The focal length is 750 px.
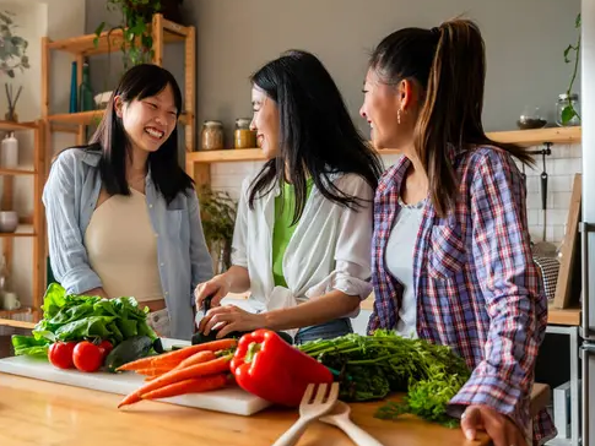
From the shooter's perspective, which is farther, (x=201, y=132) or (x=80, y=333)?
(x=201, y=132)

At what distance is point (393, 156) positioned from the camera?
3.92m

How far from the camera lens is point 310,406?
43.4 inches

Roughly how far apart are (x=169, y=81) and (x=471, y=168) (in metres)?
1.29

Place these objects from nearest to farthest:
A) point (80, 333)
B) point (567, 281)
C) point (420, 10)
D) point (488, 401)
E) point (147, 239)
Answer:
point (488, 401) → point (80, 333) → point (147, 239) → point (567, 281) → point (420, 10)

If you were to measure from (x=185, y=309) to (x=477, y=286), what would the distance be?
1.23m

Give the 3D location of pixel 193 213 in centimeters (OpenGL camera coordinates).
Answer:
(-35, 3, -251)

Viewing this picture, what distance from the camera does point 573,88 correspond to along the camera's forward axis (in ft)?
11.1

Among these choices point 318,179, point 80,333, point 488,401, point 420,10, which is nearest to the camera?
point 488,401

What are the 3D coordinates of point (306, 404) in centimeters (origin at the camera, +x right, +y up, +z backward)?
(1, -27, -111)

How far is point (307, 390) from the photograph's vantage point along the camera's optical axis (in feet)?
3.80

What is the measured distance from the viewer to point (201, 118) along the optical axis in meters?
4.56

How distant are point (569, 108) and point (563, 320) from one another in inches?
36.9

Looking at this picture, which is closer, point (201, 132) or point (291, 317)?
point (291, 317)

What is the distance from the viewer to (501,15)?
3598 mm

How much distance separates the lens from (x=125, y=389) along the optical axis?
1307 mm

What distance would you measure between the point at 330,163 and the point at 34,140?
334cm

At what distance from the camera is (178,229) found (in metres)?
2.41

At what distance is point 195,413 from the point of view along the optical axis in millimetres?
1189

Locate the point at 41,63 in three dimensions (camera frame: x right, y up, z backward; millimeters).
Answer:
(-1640, 1024, -4794)

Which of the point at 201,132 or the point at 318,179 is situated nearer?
the point at 318,179

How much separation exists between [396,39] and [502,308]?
605 mm

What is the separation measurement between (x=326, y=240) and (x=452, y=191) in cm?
43
